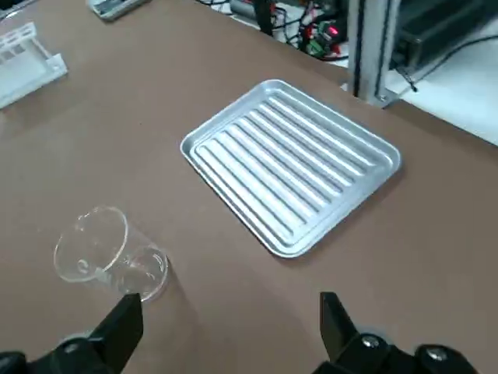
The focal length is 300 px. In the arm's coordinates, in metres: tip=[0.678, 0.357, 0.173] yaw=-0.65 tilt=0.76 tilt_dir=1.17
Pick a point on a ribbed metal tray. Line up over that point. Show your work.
Ribbed metal tray: pixel (291, 165)
Going straight down, the gripper lands at: (282, 342)
Error right in the image ≈ 0.026 m
Error up in the image ≈ 0.213 m
Image right, in the arm's axes = (cos(yaw), sin(yaw)) = (cos(-0.65), sin(-0.65)) = (0.796, -0.605)
Image up, in the arm's axes = (-sin(yaw), cos(yaw)) = (0.605, 0.796)
Move = error right × image right + error up × image up = 0.026 × (0.796, -0.605) + 0.213 × (0.605, 0.796) = (0.150, 0.154) m
Target = tip + move = (0.678, 0.357) + (0.150, 0.154) = (0.828, 0.511) m
Distance to move = √(0.150² + 0.154²) = 0.215 m
Lined up before the move (within 0.02 m)? 0.215 ≥ 0.02, so no
